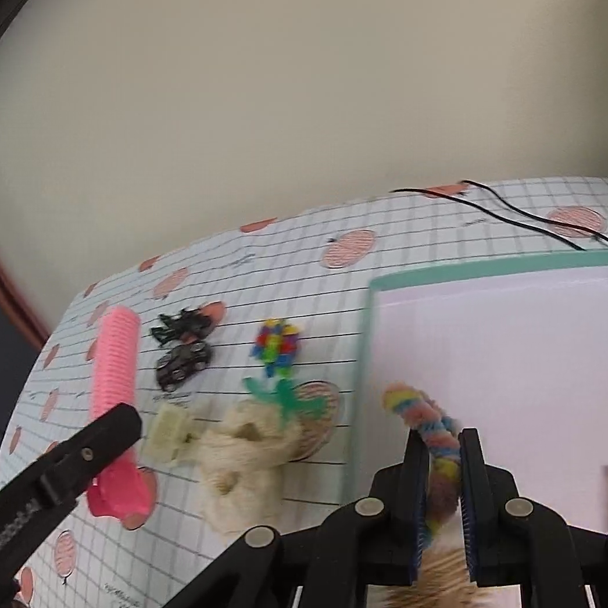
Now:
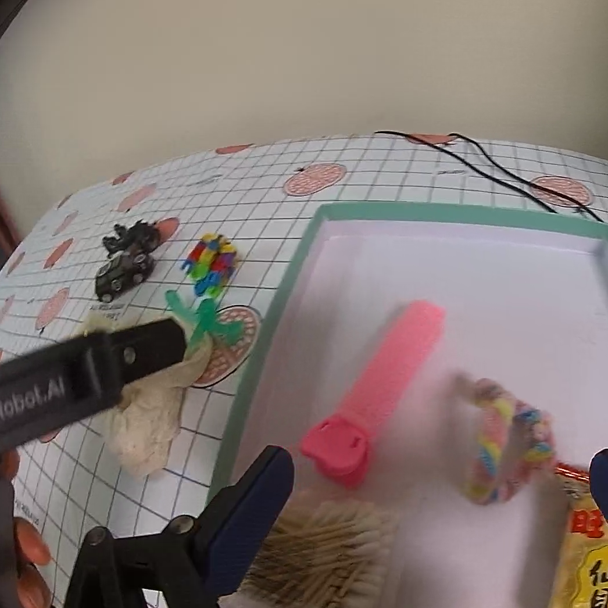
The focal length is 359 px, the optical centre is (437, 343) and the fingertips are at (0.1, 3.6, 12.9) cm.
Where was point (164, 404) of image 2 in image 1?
[270, 482]
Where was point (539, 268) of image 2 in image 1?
[572, 304]
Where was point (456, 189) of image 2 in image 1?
[483, 239]
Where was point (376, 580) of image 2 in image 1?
[494, 591]
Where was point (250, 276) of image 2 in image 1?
[317, 353]
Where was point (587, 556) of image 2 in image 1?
out of view
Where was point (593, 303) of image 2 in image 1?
out of view
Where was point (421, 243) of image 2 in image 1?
[466, 300]
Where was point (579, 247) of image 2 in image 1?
[602, 276]
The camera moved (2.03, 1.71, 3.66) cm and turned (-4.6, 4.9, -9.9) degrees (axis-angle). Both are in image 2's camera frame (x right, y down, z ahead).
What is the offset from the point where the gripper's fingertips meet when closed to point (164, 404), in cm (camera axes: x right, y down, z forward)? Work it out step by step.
In image 1: (270, 482)
Lens distortion: too large to triangulate
Depth by eye ~ 16.2 cm
Right of the camera ~ -16.0 cm
Down from the camera ~ 3.6 cm
Offset = (right, down, depth) - fingertips = (-16.0, 3.6, 16.2) - (0.1, 3.6, 12.9) = (-16.1, 0.0, 3.3) cm
Between the fingers? no
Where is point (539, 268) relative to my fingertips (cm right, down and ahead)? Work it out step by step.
In image 1: (572, 304)
Lens distortion: too large to triangulate
Depth by eye ~ 25.6 cm
Right of the camera ~ 7.6 cm
Down from the camera ~ -5.6 cm
Offset = (right, down, depth) - fingertips = (7.6, -5.6, 25.6) - (0.1, 3.6, 12.9) = (7.5, -9.2, 12.7) cm
Between the fingers? no
